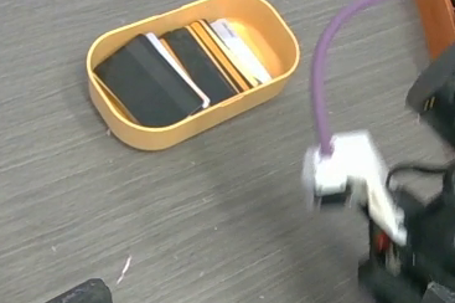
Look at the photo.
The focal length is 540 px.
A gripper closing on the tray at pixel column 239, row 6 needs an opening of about four inches.
